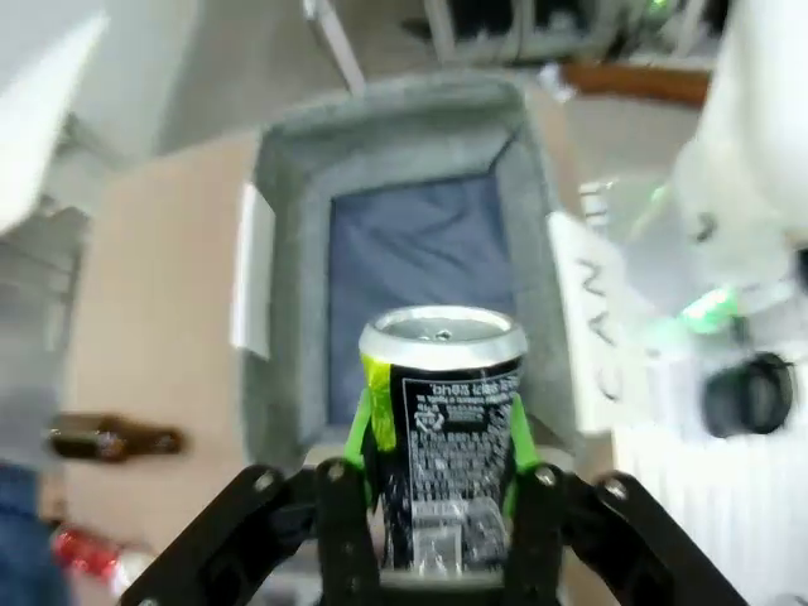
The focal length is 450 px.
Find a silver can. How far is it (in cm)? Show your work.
Location: (442, 362)
Endpoints: (374, 440), (510, 440)
Size in pixels = 510 - 374 = 136 px
Actual size: about 3.8 cm
Depth = focal length * actual size / size in pixels = 450 * 3.8 / 136 = 12.6 cm
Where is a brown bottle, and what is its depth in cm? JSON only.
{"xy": [107, 438], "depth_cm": 33.4}
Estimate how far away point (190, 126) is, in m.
1.642
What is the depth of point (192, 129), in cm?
163.5
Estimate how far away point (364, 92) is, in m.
0.320
